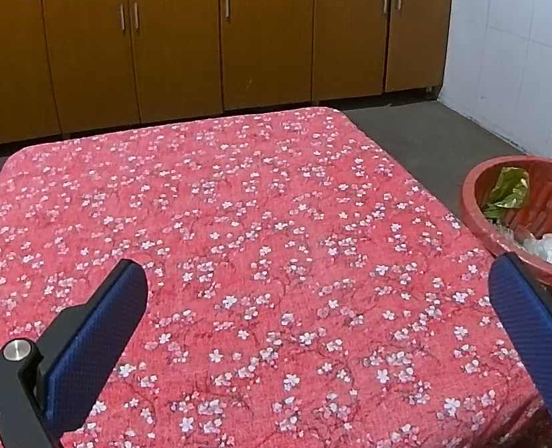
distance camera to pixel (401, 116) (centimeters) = 191
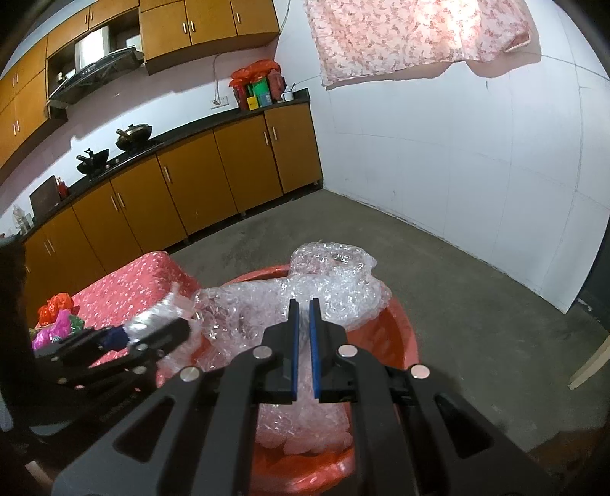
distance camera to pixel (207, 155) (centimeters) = 140
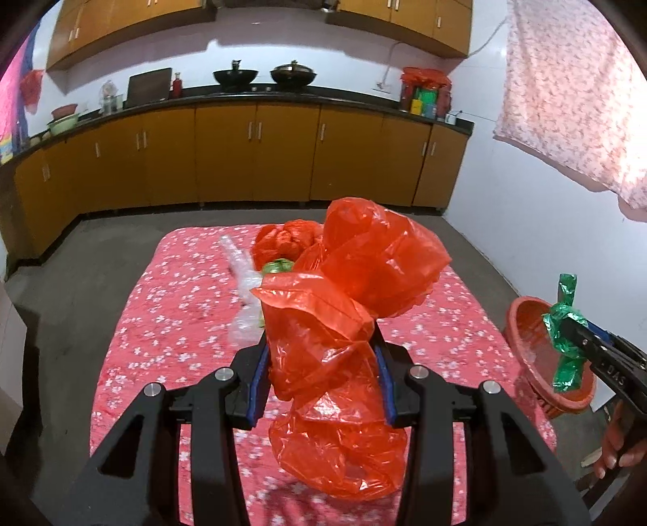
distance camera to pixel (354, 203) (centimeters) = 9
